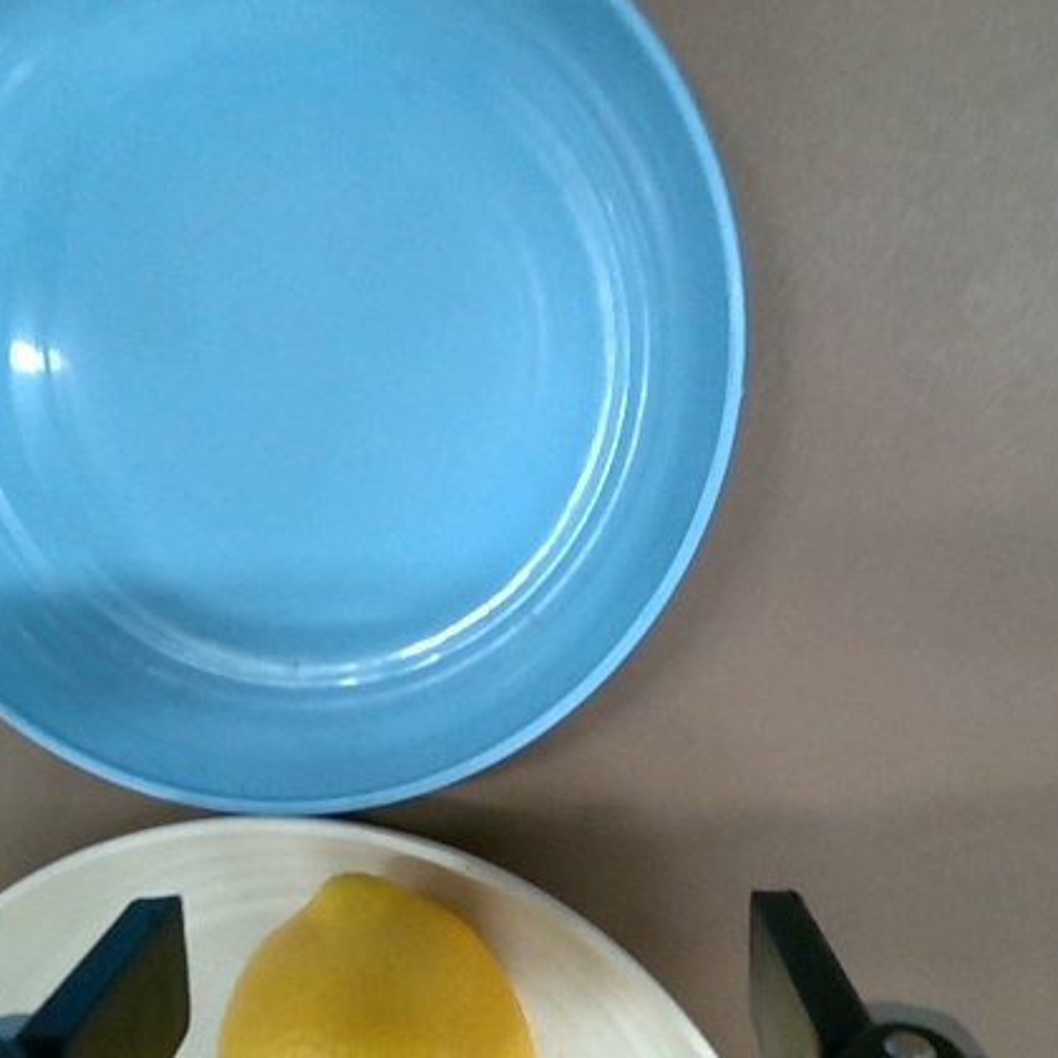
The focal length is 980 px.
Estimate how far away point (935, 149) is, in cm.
20.3
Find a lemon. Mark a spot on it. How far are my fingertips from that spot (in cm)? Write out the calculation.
Where the fingertips would meet: pixel (468, 913), depth ≈ 16.4 cm
Lemon: pixel (381, 1026), depth ≈ 18.0 cm
Ahead = object depth − fingertip depth = 18.0 − 16.4 = 1.6 cm
Right of the fingertips ≈ -1.7 cm
Down from the fingertips ≈ 2.7 cm
Distance = √(ahead² + right² + down²) = √(1.6² + (-1.7)² + 2.7²) = 3.6 cm
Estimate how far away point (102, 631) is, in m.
0.223
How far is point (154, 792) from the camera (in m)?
0.207
